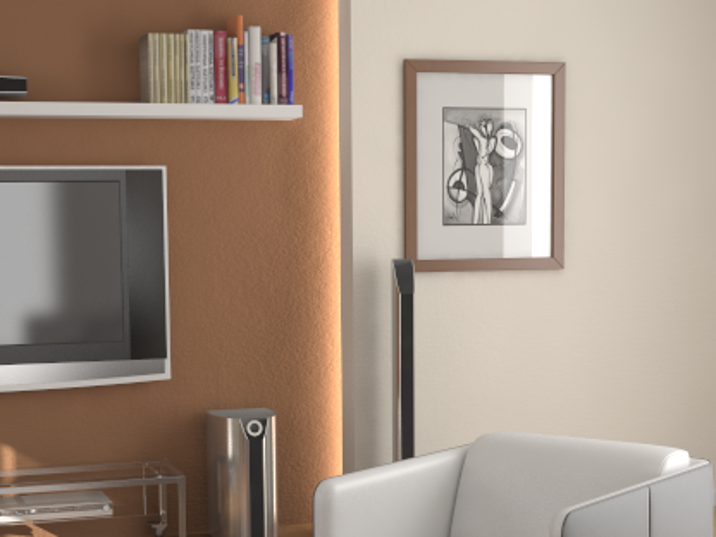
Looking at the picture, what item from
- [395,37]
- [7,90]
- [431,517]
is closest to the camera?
[431,517]

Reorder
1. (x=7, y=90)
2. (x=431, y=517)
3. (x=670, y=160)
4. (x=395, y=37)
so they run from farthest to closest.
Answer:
(x=670, y=160) → (x=395, y=37) → (x=7, y=90) → (x=431, y=517)

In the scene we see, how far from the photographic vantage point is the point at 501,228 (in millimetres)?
6602

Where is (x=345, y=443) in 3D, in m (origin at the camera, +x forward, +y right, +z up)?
(6.55, -0.06, -0.75)

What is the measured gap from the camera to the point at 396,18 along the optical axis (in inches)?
253

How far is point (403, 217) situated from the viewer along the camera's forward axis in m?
6.47

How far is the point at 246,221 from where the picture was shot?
256 inches

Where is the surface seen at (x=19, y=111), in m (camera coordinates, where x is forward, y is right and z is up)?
(6.00, -1.32, 0.61)

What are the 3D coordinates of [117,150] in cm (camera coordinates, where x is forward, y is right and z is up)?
(632, -99, 48)

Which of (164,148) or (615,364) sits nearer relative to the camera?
(164,148)

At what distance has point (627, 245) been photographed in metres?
6.81

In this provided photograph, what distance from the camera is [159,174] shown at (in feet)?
20.6

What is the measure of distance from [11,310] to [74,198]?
0.52m

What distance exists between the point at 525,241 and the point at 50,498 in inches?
90.1

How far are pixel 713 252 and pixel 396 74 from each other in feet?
5.58

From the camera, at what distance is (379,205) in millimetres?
6428

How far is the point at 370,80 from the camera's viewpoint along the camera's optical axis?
6398mm

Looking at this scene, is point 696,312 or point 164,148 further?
point 696,312

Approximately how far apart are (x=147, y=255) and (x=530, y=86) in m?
1.79

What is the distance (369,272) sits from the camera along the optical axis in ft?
21.1

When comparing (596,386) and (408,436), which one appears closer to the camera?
(408,436)

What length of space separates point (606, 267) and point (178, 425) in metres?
2.01

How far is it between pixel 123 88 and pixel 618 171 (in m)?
2.18
